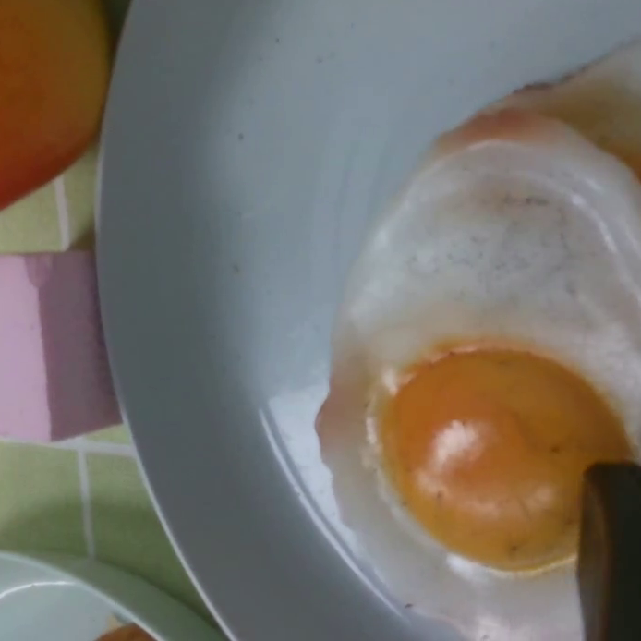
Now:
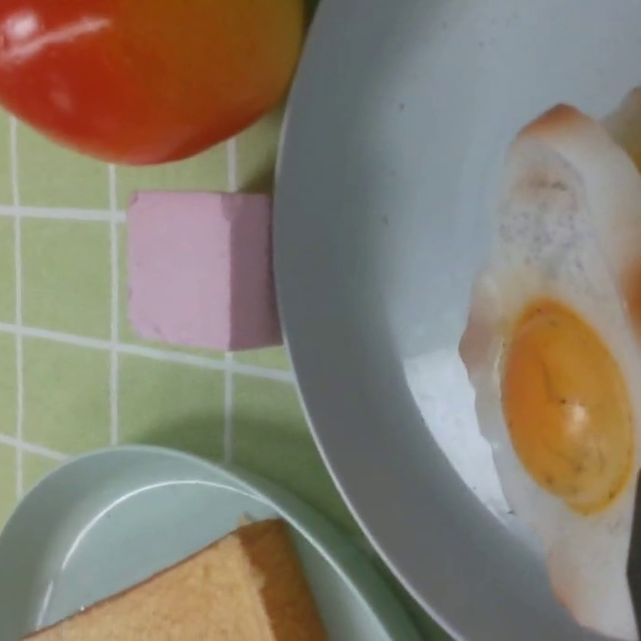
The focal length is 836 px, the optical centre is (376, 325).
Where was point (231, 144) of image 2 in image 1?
[57, 191]
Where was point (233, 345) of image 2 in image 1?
[56, 434]
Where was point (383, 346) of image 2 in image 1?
[244, 414]
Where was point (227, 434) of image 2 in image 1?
[87, 522]
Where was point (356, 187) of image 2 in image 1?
[193, 234]
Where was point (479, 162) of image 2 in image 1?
[327, 196]
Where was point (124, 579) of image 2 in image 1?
out of view
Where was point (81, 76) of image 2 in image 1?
out of view
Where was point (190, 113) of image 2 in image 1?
out of view
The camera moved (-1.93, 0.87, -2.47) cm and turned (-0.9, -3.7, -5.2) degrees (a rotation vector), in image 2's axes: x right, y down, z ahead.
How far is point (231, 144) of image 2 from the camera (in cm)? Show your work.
Same point in image 1: (57, 191)
Lens distortion: small
With the camera's turn undone = (57, 191) rotated by (0.9, 3.7, 5.2) degrees = (130, 155)
Shift in x = 130 - 231 = -101 px
Pixels from centre = 130 - 376 = -246 px
Depth = (focal length * move right - pixels from centre * move ahead) / shift = (836 * (-1.93) - (-246) * (-2.47)) / (-101) = (-1613.48 - 607.62) / (-101) = -2221.1 / (-101) = 22.0 cm
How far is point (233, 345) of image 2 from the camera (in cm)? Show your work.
Same point in image 1: (56, 434)
Lens distortion: small
With the camera's turn undone = (56, 434) rotated by (0.9, 3.7, 5.2) degrees = (109, 392)
Shift in x = 109 - 233 = -124 px
Pixels from centre = 109 - 376 = -267 px
Depth = (focal length * move right - pixels from centre * move ahead) / shift = (836 * (-1.93) - (-267) * (-2.47)) / (-124) = (-1613.48 - 659.49) / (-124) = -2272.97 / (-124) = 18.3 cm
